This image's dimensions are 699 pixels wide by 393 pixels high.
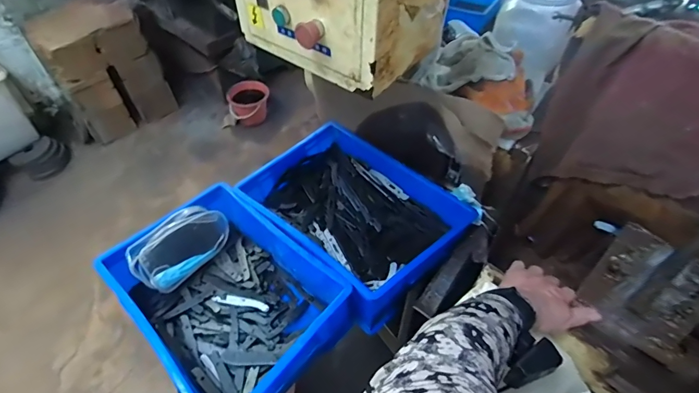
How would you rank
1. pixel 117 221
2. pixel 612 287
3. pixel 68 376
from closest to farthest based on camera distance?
1. pixel 612 287
2. pixel 68 376
3. pixel 117 221

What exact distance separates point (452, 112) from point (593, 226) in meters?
0.345

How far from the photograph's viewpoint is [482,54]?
2.514 ft

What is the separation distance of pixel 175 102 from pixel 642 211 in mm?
2116

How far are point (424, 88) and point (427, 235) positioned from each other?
0.310 metres

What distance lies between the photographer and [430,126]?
2.659 feet

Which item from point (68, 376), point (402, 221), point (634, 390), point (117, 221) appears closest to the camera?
point (634, 390)

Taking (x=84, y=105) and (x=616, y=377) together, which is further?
(x=84, y=105)

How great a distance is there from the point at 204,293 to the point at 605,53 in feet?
2.679

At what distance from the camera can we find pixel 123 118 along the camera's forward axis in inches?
77.48

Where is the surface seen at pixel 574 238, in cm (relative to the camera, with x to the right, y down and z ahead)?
(43.3, 8.1, 79.7)

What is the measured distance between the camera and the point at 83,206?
1833 mm

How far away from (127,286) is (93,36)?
1.548m

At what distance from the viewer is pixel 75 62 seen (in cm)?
168.3

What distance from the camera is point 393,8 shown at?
512 millimetres

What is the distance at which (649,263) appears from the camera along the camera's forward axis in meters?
0.665

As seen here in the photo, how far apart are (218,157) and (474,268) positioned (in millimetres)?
1664

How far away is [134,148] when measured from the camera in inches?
77.90

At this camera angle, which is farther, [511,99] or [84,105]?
[84,105]

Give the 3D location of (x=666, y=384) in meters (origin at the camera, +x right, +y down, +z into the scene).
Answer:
(0.481, 0.286, 0.646)

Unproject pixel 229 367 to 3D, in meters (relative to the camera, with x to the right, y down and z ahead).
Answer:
(-0.211, 0.298, 0.685)

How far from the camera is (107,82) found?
1.827m

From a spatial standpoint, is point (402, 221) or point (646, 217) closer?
point (646, 217)
